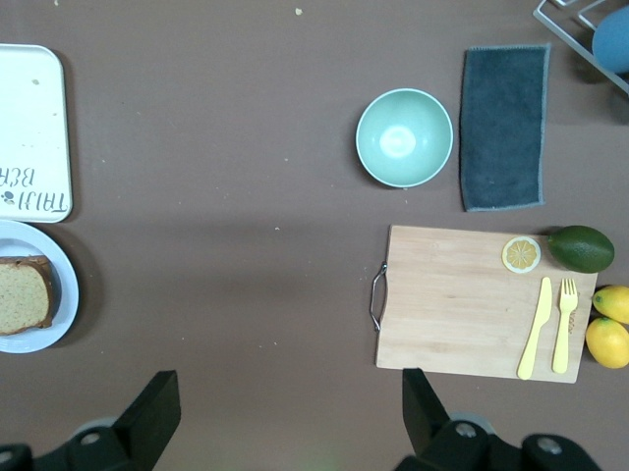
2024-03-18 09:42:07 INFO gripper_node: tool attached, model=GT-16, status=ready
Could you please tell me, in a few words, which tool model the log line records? Model GT-16
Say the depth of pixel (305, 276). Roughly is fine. roughly 61 cm
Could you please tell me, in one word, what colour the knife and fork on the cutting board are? Yellow
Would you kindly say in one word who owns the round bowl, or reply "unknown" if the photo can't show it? Unknown
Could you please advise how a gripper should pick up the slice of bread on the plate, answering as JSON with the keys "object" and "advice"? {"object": "slice of bread", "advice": "Grip it lightly by the crust and lift slowly so that it isn't squashed or torn."}
